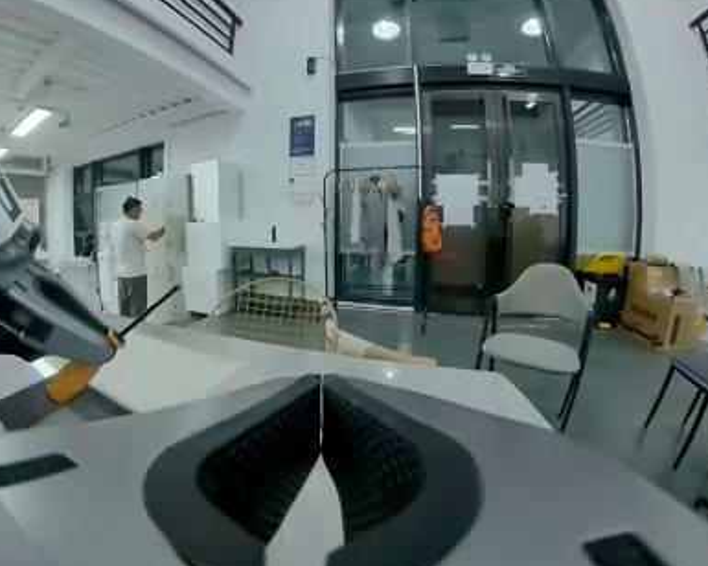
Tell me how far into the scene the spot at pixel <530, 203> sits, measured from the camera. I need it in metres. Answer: 2.66 m
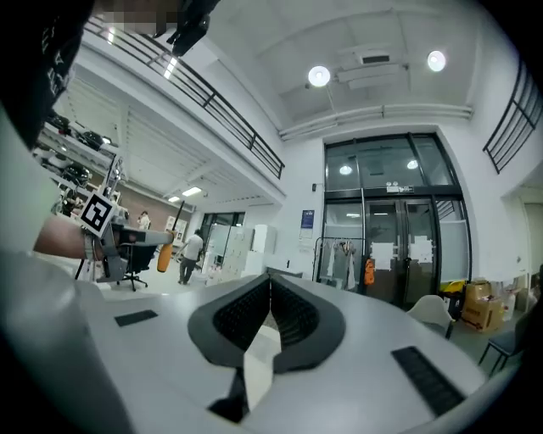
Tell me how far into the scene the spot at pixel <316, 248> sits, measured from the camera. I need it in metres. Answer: 2.62 m
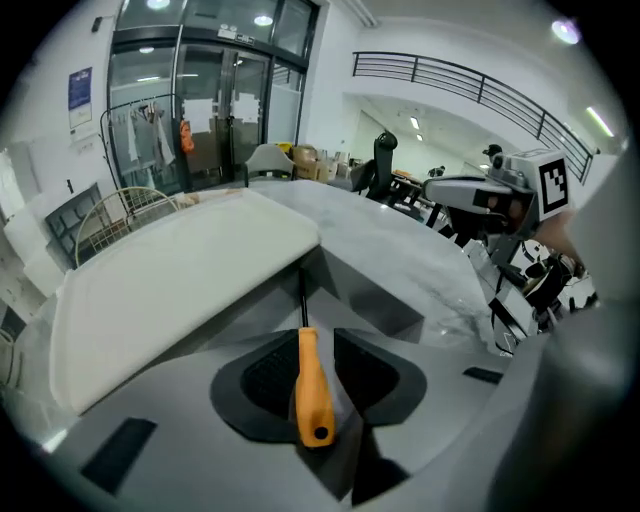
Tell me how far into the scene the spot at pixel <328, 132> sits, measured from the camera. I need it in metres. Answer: 3.32 m
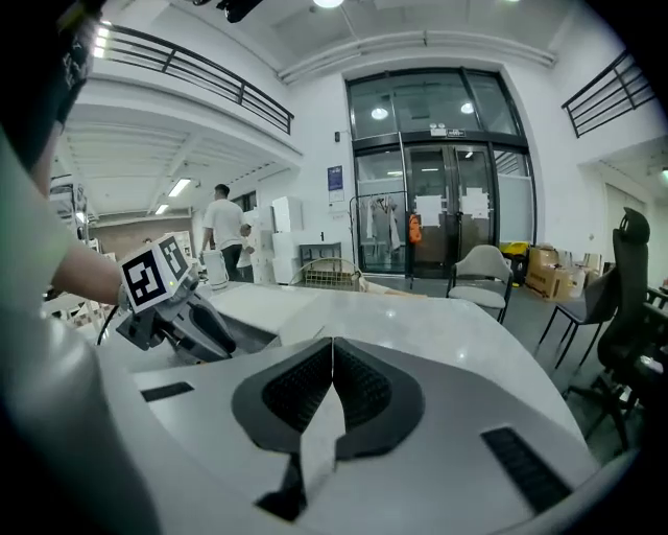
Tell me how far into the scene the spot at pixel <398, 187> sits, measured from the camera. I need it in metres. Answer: 2.64 m
